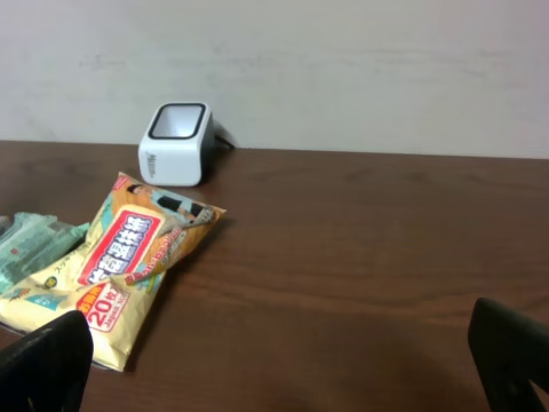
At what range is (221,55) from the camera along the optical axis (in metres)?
0.555

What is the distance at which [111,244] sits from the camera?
330 millimetres

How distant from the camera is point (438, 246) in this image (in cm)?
38.4

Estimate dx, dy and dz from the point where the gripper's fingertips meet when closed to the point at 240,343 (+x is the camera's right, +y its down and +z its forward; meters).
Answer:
(-0.026, 0.074, 0.196)

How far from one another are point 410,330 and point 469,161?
0.354 meters

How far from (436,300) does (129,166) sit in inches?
18.64

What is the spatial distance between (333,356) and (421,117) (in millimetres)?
405

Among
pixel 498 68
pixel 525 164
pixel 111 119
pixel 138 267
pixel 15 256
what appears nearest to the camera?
pixel 138 267

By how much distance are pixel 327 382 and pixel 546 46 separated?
1.649ft

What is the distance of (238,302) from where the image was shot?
32.9 cm

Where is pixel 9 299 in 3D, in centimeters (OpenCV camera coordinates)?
(-20.5, 7.2, 28.4)

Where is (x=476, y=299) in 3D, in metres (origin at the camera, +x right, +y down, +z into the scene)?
(0.174, 0.081, 0.320)

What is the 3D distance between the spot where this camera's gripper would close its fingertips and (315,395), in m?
0.186

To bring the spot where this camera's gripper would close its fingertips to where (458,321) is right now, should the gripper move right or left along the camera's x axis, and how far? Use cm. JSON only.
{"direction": "right", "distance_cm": 15.0}

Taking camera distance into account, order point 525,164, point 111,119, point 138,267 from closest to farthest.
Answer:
point 138,267
point 525,164
point 111,119

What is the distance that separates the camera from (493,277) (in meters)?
0.341

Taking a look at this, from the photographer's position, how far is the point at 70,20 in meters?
0.566

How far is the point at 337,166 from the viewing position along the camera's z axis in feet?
1.816

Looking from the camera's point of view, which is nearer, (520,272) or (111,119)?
(520,272)

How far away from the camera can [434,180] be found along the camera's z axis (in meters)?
0.506

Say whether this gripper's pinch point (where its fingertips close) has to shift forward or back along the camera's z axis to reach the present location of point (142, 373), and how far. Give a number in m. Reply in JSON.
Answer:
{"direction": "forward", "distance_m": 0.176}

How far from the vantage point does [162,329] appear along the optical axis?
0.306 meters

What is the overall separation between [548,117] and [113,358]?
60.8 centimetres

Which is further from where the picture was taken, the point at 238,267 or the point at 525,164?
the point at 525,164

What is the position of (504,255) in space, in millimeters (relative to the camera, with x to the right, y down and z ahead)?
(229, 49, 368)

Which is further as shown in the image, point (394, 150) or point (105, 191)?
point (394, 150)

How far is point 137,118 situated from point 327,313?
49.0 cm
